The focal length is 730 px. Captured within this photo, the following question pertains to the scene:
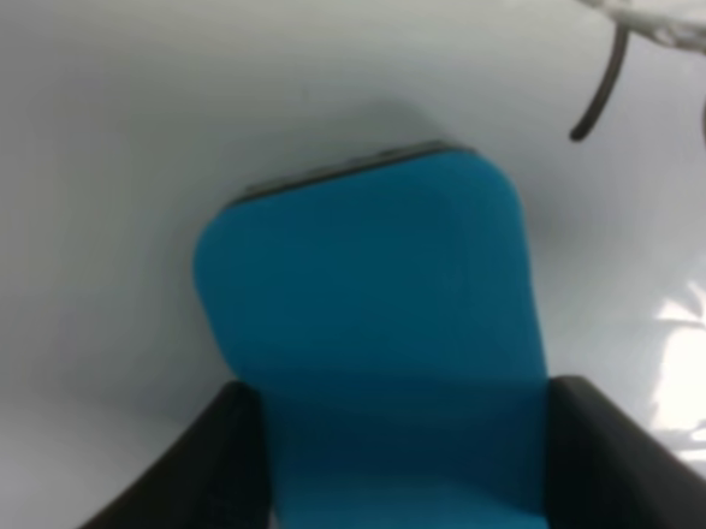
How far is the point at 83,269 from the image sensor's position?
11.1cm

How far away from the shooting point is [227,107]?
0.345 ft

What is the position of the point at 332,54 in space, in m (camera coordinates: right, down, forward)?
(-0.003, -0.030, 0.103)

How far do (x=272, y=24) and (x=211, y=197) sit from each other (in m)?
0.027

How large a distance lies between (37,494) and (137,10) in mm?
81

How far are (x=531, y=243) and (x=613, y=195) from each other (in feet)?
0.047

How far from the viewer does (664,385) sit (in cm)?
12.2

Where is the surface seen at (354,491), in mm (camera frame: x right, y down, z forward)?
(0, 35, 115)

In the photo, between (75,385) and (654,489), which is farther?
(75,385)

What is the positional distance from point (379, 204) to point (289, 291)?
0.061 feet

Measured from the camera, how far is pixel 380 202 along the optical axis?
0.344 feet

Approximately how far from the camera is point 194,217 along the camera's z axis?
11.1 cm

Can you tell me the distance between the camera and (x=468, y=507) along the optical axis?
0.115 meters

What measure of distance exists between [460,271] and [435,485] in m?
0.034

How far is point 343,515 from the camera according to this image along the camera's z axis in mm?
116

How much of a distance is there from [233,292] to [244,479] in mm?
27

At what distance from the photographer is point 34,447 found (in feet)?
0.399

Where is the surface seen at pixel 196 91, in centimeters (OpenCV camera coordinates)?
(-2.2, -2.4, 10.4)

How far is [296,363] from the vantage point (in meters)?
0.111
